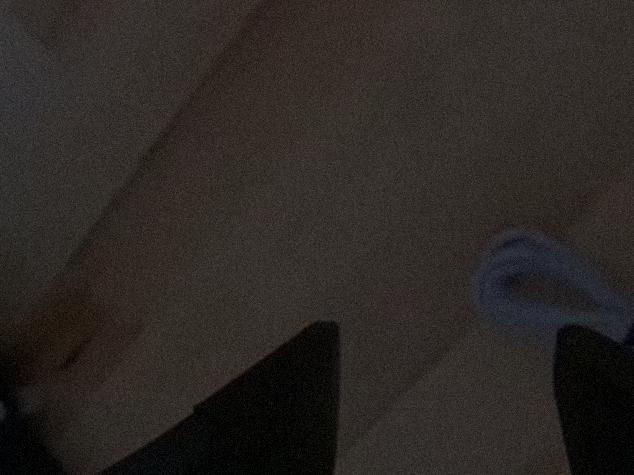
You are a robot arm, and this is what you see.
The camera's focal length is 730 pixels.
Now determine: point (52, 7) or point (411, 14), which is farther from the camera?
point (52, 7)
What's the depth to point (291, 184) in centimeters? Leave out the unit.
26.3
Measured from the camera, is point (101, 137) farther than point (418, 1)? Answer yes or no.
Yes
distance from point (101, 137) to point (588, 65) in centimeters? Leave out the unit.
18.6
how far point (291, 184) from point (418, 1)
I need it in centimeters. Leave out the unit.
7.7
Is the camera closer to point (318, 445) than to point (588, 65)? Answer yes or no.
Yes
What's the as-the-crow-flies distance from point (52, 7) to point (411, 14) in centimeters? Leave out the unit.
15.0
